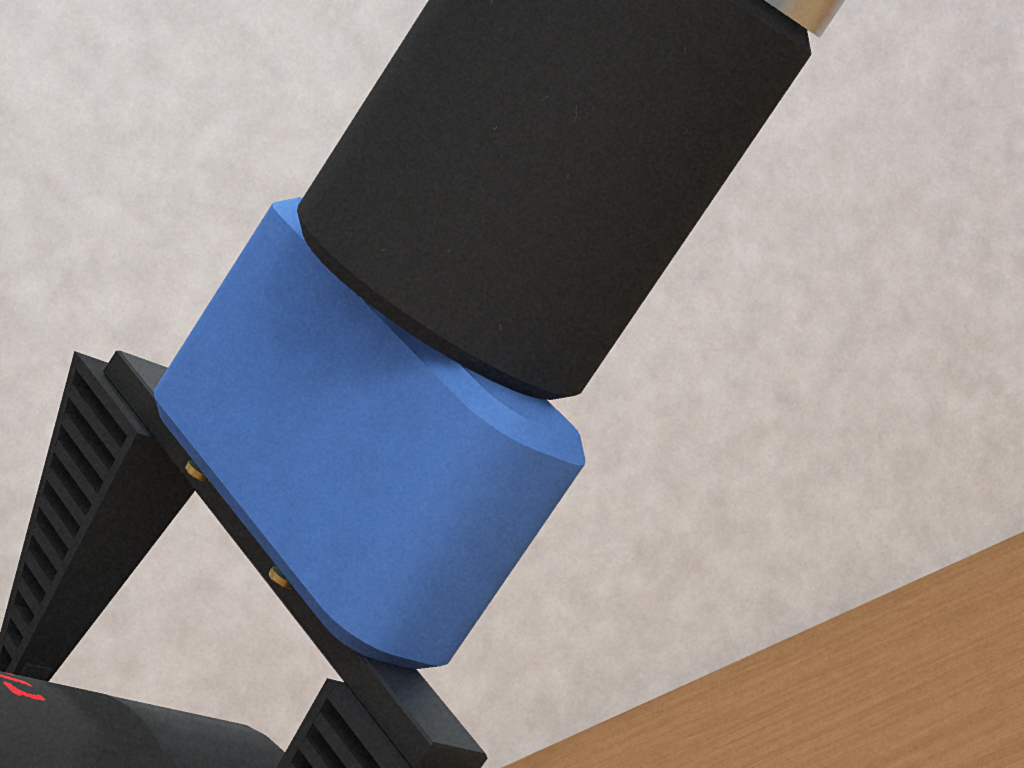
is the point at (905, 607) behind the point at (555, 371) depth-wise
=> Yes
is the point at (97, 574) behind the point at (275, 45) depth-wise
=> No
is the point at (762, 130) behind the point at (218, 409) depth-wise
=> Yes
Let me know whether the point at (586, 226) is farther from the camera than 8 inches.
=> Yes
Next, the distance between the point at (586, 226) and the point at (555, 371).
=> 1 inch
The point at (97, 574) and the point at (218, 409): distance?
=> 2 inches
Find the distance between the point at (275, 45) and the point at (905, 607).
=> 58 inches
